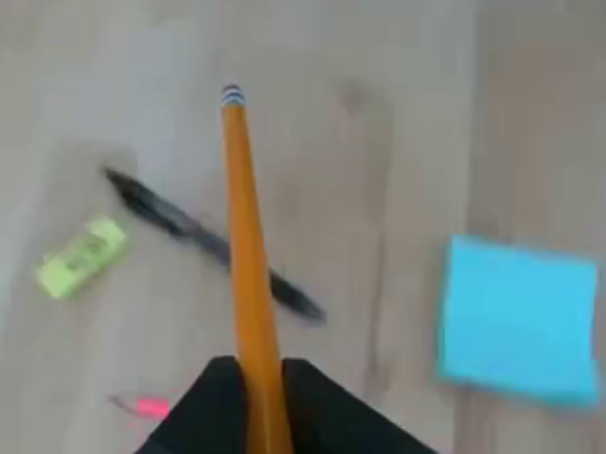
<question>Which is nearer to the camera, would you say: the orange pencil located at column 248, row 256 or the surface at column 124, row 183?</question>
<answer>orange pencil located at column 248, row 256</answer>
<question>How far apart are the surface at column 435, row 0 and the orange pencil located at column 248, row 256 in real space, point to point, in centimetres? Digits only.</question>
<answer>36.0</answer>
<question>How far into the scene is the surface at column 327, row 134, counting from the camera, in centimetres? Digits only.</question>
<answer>38.1</answer>
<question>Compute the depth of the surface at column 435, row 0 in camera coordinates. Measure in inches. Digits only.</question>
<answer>17.2</answer>
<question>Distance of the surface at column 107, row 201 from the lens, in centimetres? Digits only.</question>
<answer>33.6</answer>
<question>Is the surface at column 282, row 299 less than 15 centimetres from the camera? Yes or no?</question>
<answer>No.</answer>
